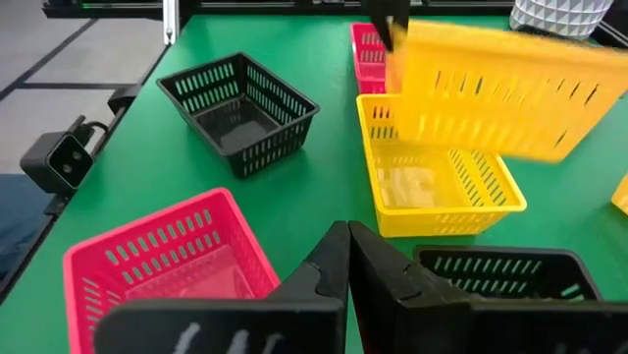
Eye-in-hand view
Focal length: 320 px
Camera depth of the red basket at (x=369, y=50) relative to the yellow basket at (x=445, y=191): farther.
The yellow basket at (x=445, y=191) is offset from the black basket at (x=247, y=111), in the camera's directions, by 8.2 inches right, 3.7 inches down and 3.4 inches back.
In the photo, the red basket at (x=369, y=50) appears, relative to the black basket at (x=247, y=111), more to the right.
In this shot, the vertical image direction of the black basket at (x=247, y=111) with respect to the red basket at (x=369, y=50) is down.
